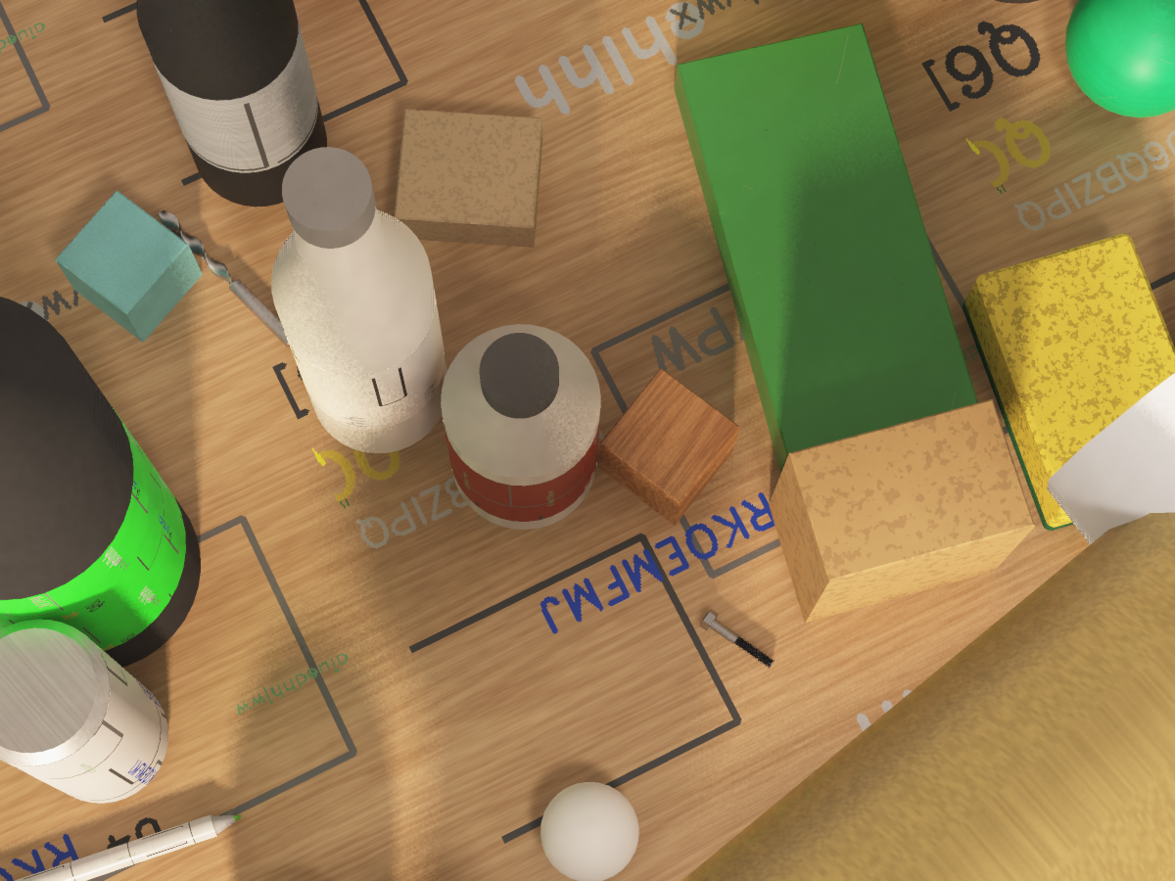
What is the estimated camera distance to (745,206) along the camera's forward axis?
3.144 feet

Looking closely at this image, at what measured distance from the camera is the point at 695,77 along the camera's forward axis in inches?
38.33

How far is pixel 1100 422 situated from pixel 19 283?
47.0 cm

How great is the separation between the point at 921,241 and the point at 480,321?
7.66 inches

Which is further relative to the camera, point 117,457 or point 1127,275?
point 1127,275

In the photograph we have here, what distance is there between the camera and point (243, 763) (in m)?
0.921

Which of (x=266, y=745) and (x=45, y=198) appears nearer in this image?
(x=266, y=745)

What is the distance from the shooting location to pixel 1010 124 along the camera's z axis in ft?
3.283

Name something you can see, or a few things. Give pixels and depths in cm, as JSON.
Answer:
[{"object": "cube", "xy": [667, 446], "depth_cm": 91.6}, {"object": "block", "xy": [129, 265], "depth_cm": 93.5}]

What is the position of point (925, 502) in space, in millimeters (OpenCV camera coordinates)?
(131, 24, 863)

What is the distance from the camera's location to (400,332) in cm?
82.2

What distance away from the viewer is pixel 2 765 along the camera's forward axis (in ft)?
3.016

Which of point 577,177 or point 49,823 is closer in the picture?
point 49,823

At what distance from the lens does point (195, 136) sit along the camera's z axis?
0.923m

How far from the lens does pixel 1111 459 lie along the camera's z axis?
528 millimetres

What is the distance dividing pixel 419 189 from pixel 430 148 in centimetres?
2.0

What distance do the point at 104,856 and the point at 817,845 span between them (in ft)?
1.647

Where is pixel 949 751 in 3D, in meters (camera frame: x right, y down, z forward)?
(0.078, 0.067, 0.480)
